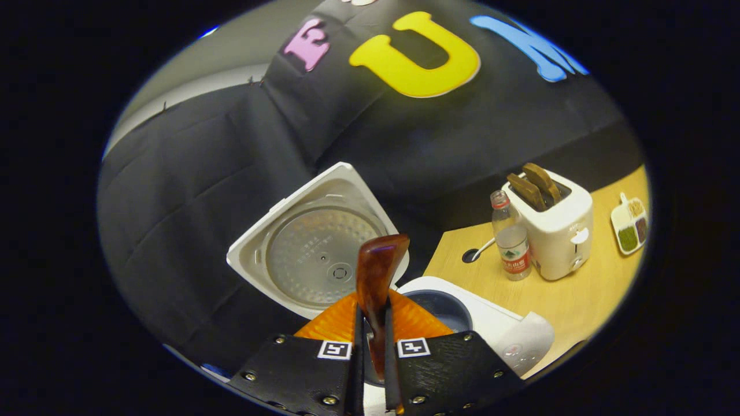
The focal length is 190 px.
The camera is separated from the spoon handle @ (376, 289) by four inches.
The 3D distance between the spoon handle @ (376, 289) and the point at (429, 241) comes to twenty-five inches.
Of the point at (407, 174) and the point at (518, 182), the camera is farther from the point at (407, 174).
